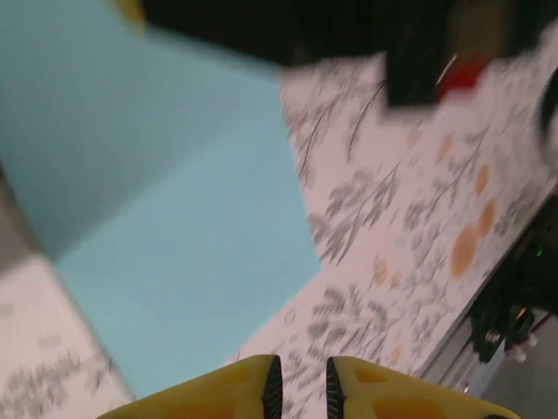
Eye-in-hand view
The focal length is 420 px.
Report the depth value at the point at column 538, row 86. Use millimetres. Depth: 344 millimetres.
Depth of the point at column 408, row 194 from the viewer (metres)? The depth is 0.24 metres.
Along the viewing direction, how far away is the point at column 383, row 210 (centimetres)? The camera is 22 centimetres from the point at column 383, row 210.
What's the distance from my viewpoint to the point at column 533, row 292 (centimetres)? I'd estimate 36 centimetres.
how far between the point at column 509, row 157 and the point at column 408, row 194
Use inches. They're about 6 inches apart.
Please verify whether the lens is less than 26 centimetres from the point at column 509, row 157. No.
